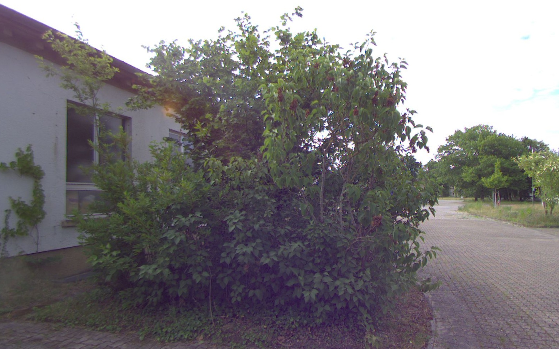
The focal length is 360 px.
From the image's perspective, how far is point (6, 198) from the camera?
6085mm

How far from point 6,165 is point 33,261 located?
1589mm

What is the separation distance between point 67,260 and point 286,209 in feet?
16.3

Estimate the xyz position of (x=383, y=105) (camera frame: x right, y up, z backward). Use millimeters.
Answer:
(888, 563, -2999)

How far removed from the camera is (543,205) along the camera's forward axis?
61.2 feet

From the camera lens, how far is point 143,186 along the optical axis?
4.28m

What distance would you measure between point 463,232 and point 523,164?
30.7 ft

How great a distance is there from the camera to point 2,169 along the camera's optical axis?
19.7 ft

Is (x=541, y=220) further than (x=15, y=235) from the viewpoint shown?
Yes

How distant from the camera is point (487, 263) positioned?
26.3 feet

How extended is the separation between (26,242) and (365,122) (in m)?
6.15

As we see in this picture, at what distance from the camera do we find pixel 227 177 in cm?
384

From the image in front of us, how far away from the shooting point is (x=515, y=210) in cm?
2243

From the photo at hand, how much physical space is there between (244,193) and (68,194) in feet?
16.1

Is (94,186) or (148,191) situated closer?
(148,191)

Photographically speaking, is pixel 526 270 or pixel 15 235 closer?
pixel 15 235

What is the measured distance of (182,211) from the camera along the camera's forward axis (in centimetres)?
415

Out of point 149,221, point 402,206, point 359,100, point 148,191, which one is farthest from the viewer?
point 149,221

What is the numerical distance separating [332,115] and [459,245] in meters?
9.66

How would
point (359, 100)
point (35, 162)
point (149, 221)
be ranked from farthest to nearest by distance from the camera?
point (35, 162)
point (149, 221)
point (359, 100)

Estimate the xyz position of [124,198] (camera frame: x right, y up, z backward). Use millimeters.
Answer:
(-1970, -298, -4707)

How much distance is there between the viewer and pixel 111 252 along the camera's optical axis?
4.76 meters

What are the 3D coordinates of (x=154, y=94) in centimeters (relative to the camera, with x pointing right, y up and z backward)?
(-211, 131, -632)
